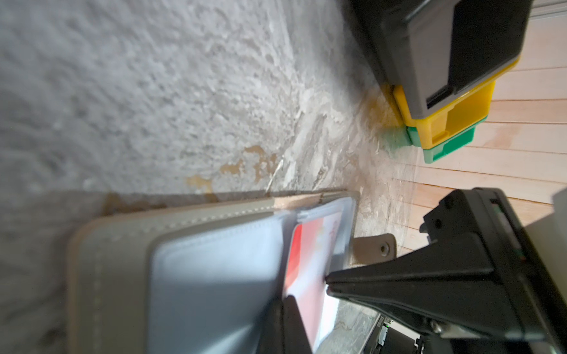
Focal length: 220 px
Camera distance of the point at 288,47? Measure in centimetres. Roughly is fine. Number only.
8
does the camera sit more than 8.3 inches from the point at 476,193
no
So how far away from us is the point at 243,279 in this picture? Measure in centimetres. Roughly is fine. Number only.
7
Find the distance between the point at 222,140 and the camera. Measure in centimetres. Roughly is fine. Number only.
7
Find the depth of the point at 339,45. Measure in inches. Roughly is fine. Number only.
4
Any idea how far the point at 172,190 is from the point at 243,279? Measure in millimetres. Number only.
38
